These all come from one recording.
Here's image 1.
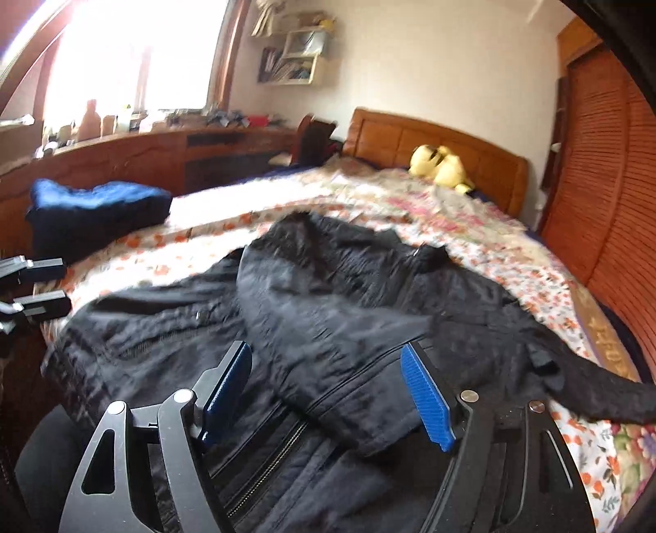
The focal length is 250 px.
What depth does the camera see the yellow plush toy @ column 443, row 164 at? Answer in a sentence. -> It's about 4.5 feet away.
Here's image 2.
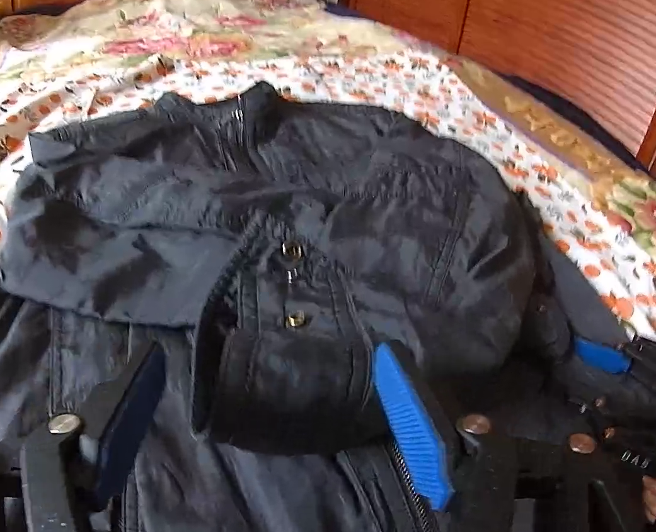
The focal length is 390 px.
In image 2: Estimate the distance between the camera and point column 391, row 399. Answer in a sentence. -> It's 0.3 feet away.
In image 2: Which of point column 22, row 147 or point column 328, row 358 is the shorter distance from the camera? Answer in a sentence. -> It's point column 328, row 358.
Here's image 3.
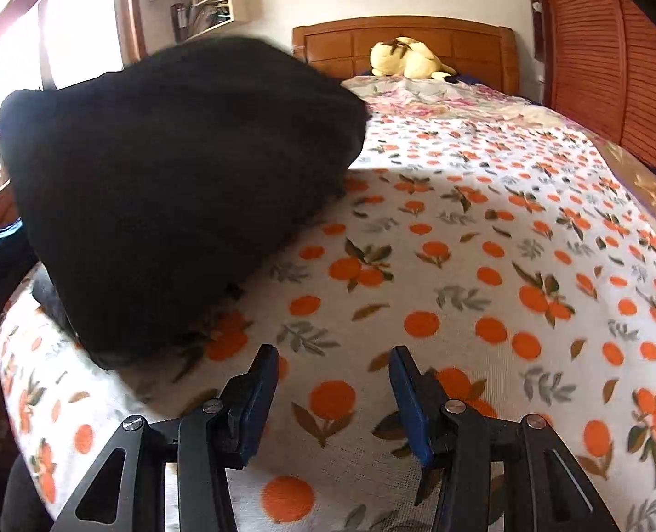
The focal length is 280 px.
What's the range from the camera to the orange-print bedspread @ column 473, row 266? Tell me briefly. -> About 0.6 feet.
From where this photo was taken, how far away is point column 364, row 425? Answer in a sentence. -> It's about 0.4 feet away.
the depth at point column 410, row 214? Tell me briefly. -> 0.8 feet, roughly.
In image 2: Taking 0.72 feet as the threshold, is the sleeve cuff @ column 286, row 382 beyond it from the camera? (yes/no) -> No.
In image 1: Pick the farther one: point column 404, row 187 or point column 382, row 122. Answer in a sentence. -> Point column 382, row 122 is the more distant one.
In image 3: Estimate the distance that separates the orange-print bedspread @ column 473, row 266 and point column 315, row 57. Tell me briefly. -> Somewhere around 6.2 feet.
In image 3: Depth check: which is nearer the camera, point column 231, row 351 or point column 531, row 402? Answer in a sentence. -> I'd say point column 531, row 402.
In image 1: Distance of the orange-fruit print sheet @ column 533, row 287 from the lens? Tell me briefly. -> Maybe 1.4 feet.
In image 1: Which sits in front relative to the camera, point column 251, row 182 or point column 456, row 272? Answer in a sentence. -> Point column 456, row 272 is closer.
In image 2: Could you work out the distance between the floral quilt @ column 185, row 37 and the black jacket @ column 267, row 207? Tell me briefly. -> Straight line: 2.7 feet.
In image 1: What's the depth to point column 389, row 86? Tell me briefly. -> Estimated at 5.0 feet.
